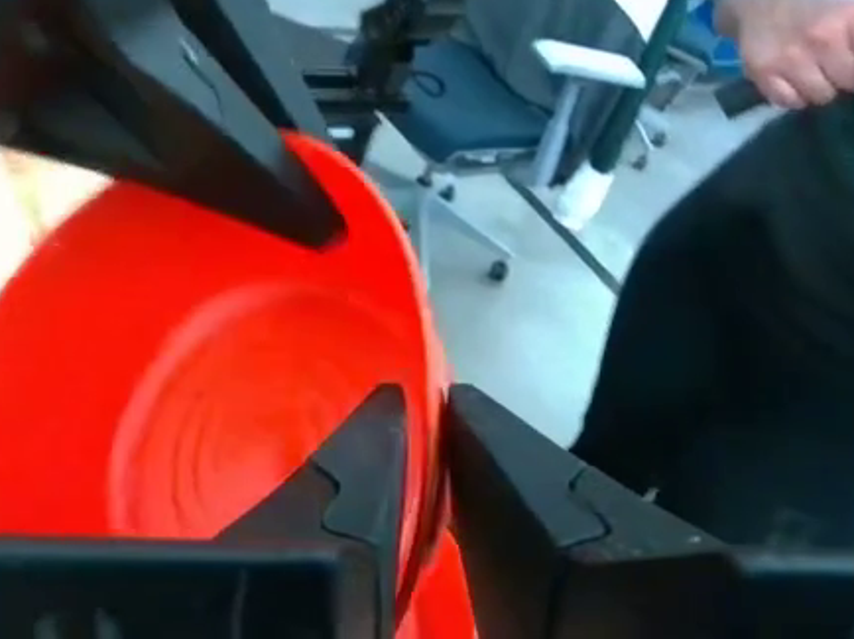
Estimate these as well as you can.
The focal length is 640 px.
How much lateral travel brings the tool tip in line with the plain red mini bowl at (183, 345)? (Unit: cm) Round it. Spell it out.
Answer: Left: five centimetres
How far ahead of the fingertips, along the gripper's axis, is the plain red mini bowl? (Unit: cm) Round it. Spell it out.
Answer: Six centimetres
